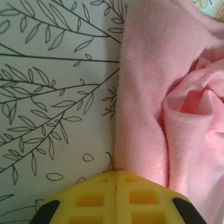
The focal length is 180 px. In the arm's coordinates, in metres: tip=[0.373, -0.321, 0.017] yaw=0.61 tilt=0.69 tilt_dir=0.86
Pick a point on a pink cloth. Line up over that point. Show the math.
Pink cloth: pixel (147, 93)
Going straight down, the gripper lands at: (115, 178)
Error right in the picture ≈ 0.006 m
Error up in the picture ≈ 0.046 m
Picture right, in the arm's axes = (cos(yaw), sin(yaw)) = (cos(0.61), sin(0.61)) = (0.820, 0.573)
Picture up, in the arm's axes = (-sin(yaw), cos(yaw)) = (-0.573, 0.820)
Move = error right × picture right + error up × picture up = 0.006 × (0.820, 0.573) + 0.046 × (-0.573, 0.820) = (-0.021, 0.041) m
Goal = tip + move = (0.373, -0.321) + (-0.021, 0.041) = (0.352, -0.280) m
Length of the move = √((-0.021)² + 0.041²) = 0.046 m
Lined up before the move (within 0.02 m)? 0.046 ≥ 0.02, so no
